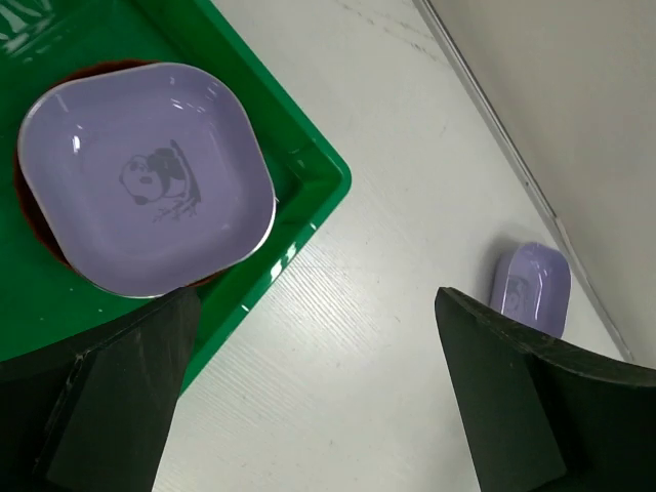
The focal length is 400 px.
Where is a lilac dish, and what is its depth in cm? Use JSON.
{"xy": [145, 168], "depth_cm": 28.6}
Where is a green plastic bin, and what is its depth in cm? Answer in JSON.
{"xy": [51, 38], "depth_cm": 28.2}
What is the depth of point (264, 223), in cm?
30.1
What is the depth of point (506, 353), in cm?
9.2
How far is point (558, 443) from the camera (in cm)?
7.1
